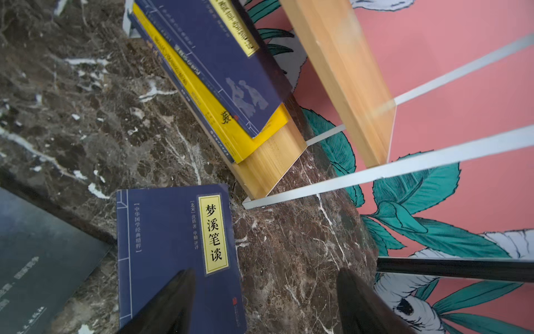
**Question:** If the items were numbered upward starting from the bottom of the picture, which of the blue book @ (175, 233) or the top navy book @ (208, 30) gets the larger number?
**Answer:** The top navy book

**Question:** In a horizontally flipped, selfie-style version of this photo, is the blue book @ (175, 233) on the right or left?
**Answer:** Right

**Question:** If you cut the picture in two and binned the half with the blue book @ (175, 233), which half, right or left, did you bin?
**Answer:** Left

